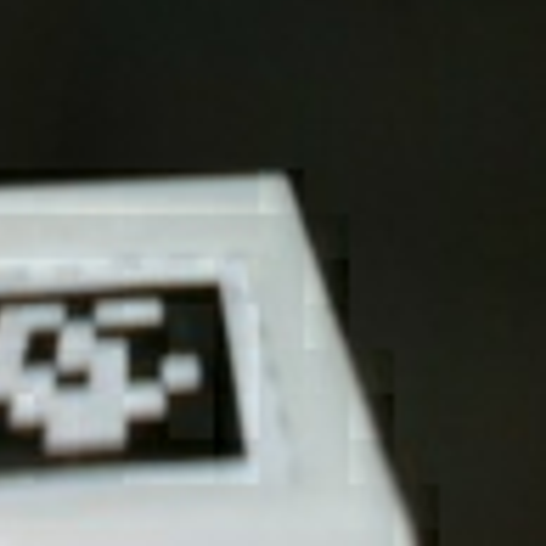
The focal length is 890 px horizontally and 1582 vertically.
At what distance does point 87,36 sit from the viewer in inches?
5.24

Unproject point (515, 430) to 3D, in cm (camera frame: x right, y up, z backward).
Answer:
(4.0, -1.4, -15.4)

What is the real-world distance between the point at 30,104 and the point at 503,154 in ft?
0.244

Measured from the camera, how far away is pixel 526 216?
0.484 ft

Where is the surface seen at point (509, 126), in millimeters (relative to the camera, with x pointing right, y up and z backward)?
(37, 13, -144)

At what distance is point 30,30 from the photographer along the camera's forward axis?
0.132 m

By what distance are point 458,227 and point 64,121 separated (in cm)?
6.3

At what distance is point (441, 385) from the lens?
151 millimetres

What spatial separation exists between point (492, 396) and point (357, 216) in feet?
0.096

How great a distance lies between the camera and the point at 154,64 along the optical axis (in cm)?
13.5

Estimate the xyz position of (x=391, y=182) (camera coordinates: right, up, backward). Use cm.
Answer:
(1.9, 0.8, -14.3)

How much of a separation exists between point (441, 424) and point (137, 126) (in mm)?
58

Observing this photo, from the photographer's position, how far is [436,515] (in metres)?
0.156

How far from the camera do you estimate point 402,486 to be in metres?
0.154

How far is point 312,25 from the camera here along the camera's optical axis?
0.450ft

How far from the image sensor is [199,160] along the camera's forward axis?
0.139 meters
